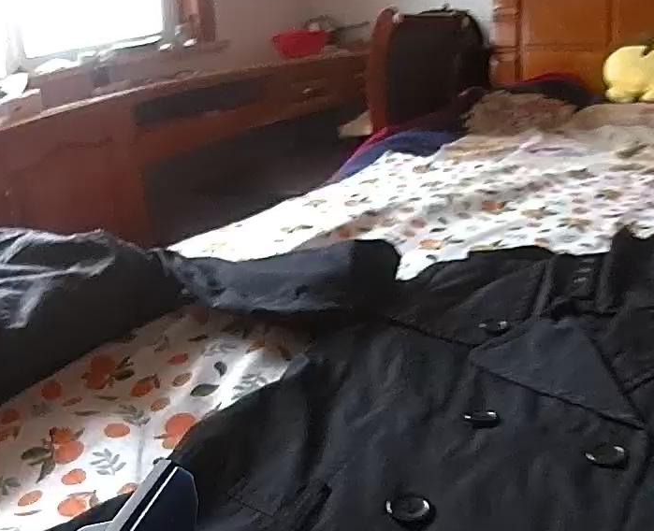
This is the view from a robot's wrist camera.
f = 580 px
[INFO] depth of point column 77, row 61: 162 centimetres
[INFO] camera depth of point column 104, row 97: 129 centimetres
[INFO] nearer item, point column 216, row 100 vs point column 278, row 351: Point column 278, row 351
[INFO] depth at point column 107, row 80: 165 centimetres
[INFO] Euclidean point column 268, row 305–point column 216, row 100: 121 centimetres
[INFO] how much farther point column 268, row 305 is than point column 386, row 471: 19 centimetres
